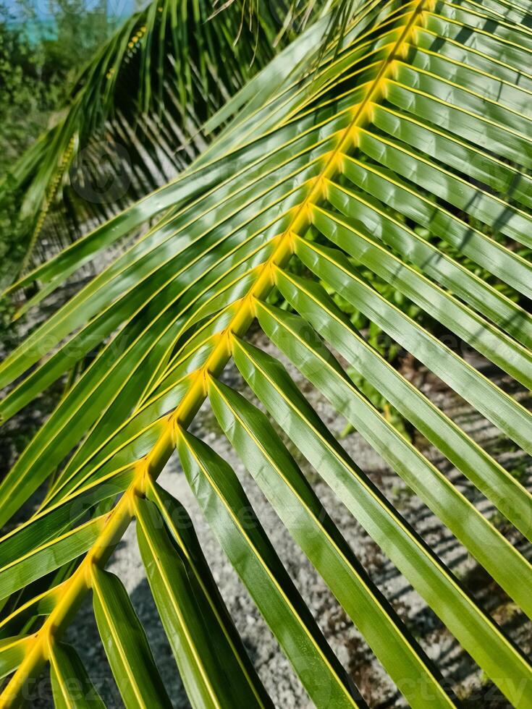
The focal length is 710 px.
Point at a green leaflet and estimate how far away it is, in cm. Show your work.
Location: (325, 543)
Endpoints: (214, 383), (442, 706)
Apparent size = √((442 − 214)² + (706 − 383)²) = 395 px
Actual size ≈ 42.0 cm
Depth = focal length × actual size ÷ apparent size = 710 × 42.0 ÷ 395 = 75.5 cm
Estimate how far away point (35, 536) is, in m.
0.832
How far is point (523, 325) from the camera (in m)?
0.853
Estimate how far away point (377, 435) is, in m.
0.805
